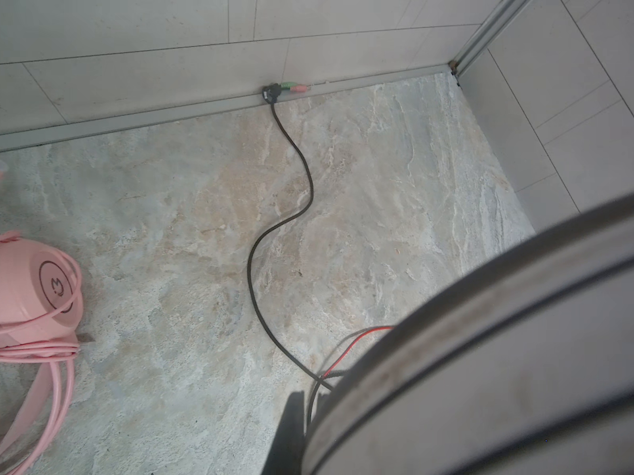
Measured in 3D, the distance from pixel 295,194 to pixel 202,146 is 155 millimetres.
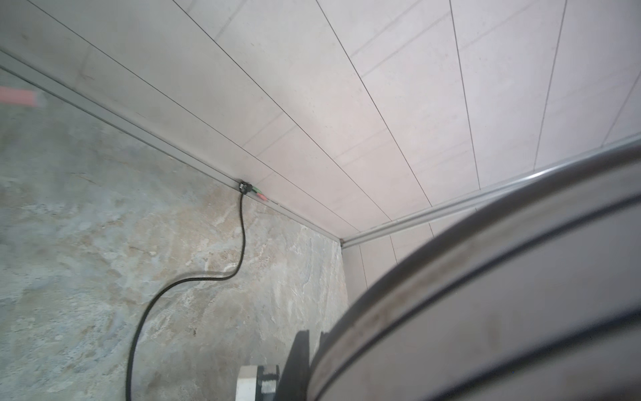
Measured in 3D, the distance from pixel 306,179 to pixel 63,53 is 436 millimetres.
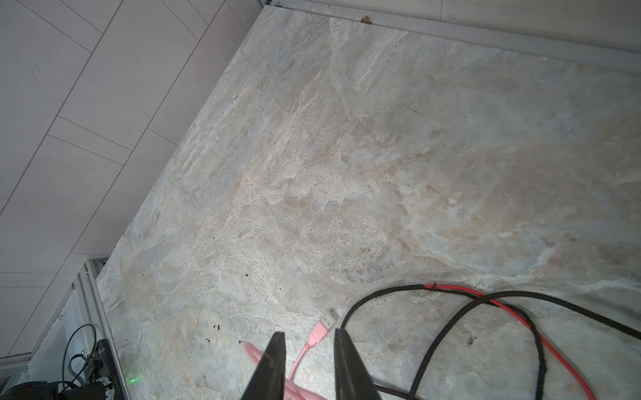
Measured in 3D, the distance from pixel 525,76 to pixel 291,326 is 377 millimetres.
